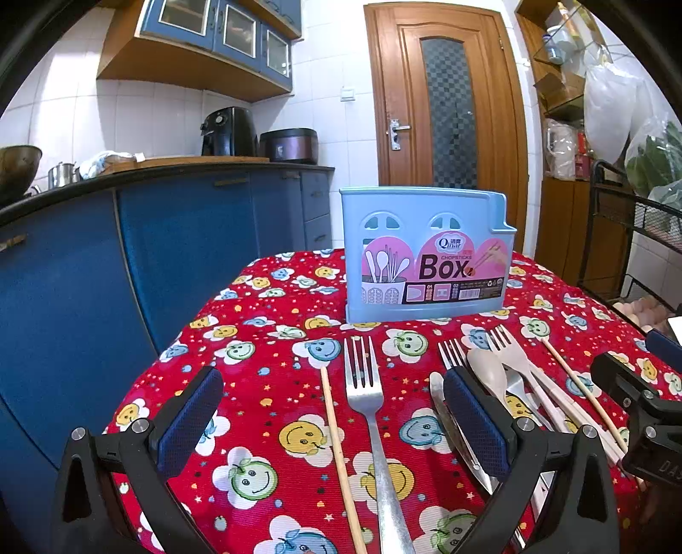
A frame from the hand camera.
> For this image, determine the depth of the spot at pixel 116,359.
0.379m.
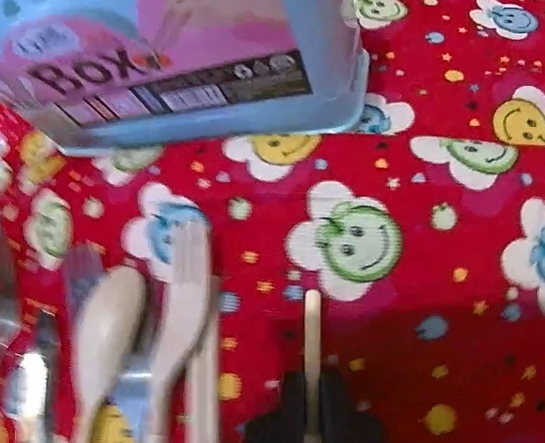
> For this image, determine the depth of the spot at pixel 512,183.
0.121m.
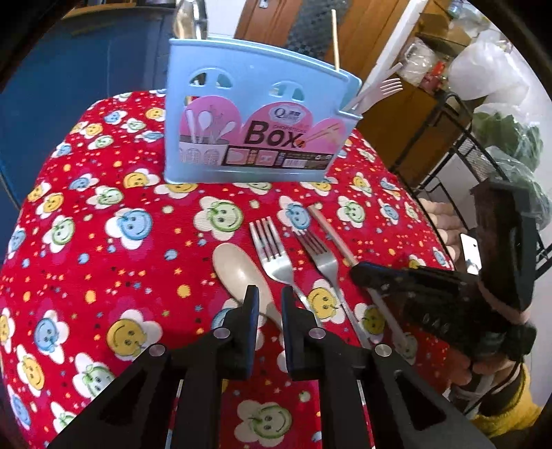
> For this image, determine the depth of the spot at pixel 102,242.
0.127m.
